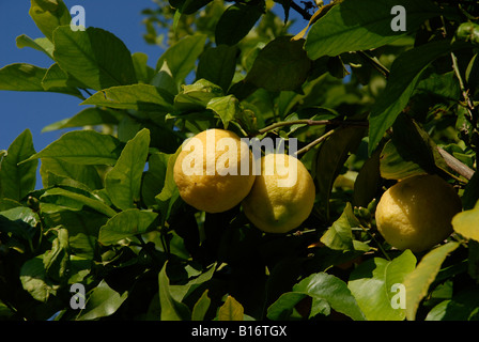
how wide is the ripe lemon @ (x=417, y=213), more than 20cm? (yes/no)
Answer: no
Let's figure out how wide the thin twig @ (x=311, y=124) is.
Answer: My estimate is 0.5cm.
